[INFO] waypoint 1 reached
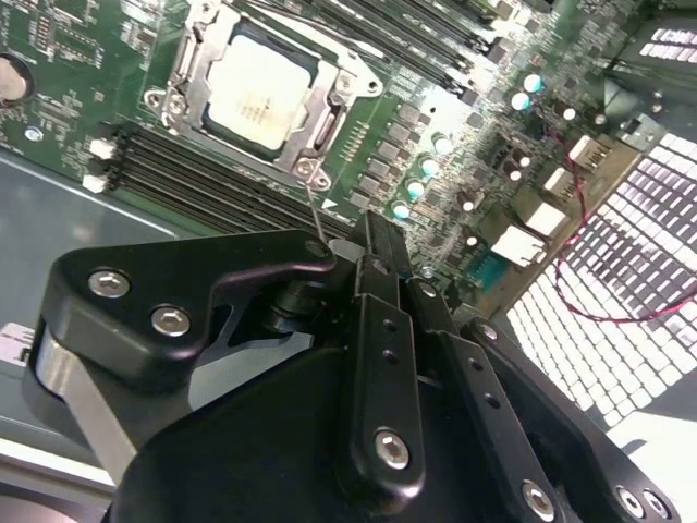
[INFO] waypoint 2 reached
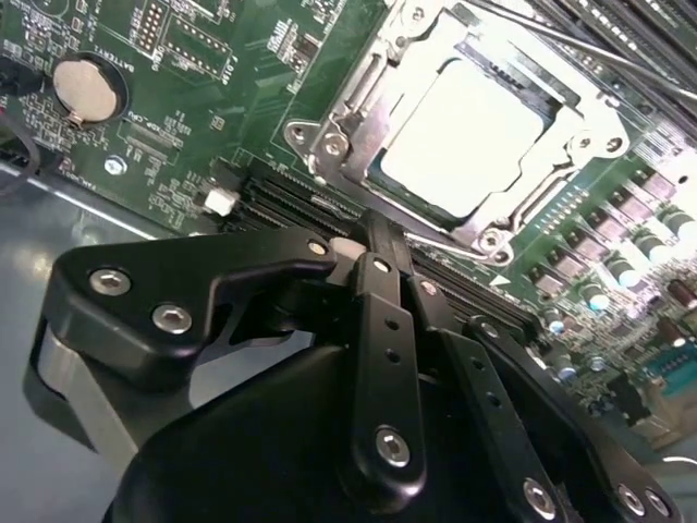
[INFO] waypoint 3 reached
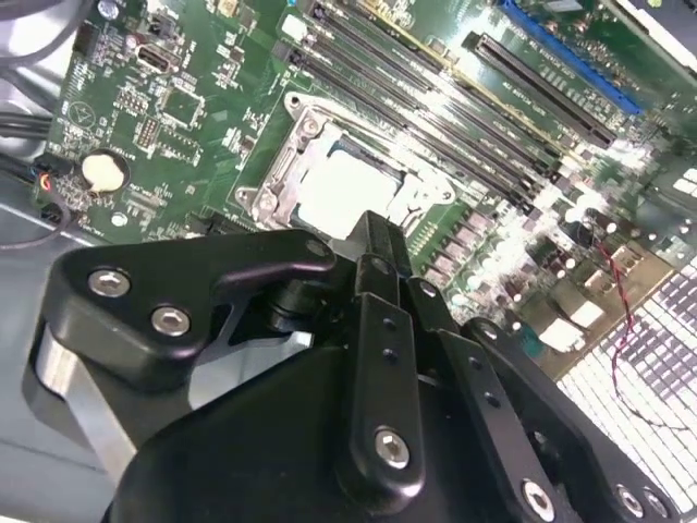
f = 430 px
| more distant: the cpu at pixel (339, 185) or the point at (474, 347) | The cpu at pixel (339, 185). |
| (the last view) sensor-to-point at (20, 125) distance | 22.1 cm. |
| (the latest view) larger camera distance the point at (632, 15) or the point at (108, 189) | The point at (108, 189). |
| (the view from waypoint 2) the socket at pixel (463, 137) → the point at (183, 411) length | 11.8 cm. |
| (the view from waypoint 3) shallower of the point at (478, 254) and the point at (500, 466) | The point at (500, 466). |
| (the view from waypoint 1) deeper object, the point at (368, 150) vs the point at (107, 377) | The point at (368, 150). |
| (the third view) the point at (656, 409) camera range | 25.5 cm. |
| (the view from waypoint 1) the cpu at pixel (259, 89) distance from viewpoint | 20.7 cm. |
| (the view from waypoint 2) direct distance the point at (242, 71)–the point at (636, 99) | 13.1 cm. |
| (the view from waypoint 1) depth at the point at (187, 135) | 22.6 cm. |
